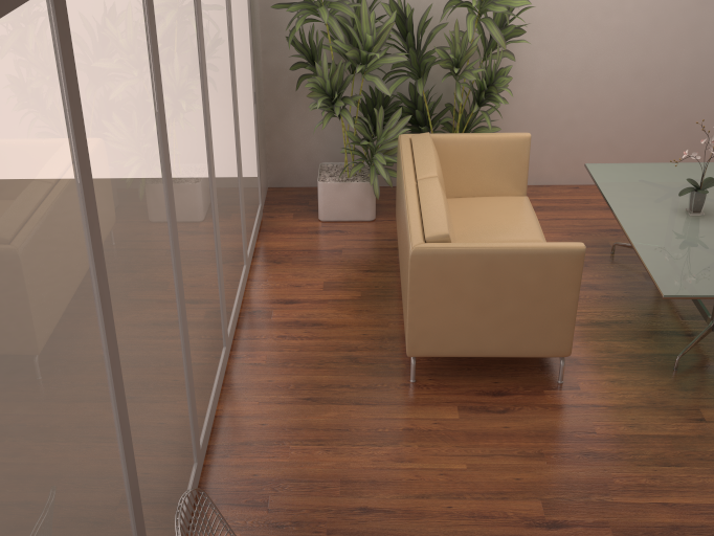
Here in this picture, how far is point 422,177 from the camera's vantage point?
5423 millimetres

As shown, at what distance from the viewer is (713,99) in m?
7.22

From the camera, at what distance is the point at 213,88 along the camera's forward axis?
4.72 m

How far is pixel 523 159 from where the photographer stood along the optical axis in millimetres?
6197

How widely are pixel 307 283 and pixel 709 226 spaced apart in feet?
7.94

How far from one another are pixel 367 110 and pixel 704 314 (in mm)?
2777

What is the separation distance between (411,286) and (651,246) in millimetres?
1422

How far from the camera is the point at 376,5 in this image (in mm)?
6718

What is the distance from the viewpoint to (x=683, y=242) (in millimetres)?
5225

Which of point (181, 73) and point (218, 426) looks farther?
point (218, 426)

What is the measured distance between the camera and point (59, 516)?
2.25 metres

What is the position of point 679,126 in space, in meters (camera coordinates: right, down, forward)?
(2.46, -1.08, 7.31)

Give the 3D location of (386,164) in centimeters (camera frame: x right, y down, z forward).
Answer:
(22, -76, 690)

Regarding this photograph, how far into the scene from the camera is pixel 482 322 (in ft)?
15.8

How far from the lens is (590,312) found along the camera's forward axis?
5667 mm

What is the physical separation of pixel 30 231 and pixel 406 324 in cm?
295

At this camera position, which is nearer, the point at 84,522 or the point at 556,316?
the point at 84,522

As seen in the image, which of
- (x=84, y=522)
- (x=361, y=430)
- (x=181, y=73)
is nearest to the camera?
(x=84, y=522)

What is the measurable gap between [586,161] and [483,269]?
3115mm

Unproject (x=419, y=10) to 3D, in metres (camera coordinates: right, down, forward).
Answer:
(0.45, -1.88, 6.92)

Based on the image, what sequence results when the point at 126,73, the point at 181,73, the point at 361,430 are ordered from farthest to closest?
the point at 361,430 > the point at 181,73 > the point at 126,73

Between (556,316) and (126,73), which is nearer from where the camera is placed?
(126,73)

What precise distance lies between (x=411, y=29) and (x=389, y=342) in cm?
237
